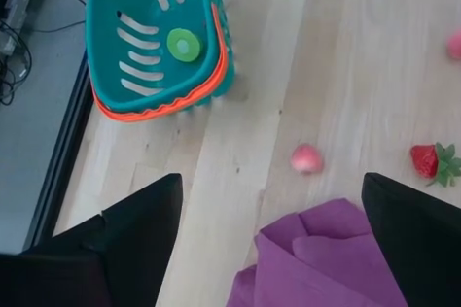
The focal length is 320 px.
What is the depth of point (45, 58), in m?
1.929
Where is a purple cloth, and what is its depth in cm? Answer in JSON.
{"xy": [320, 268], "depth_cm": 25.5}
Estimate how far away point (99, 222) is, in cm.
6.9
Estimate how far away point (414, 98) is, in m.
0.319
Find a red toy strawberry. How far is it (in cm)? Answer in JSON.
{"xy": [440, 166], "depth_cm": 27.3}
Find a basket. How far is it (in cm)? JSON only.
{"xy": [159, 39], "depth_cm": 45.8}
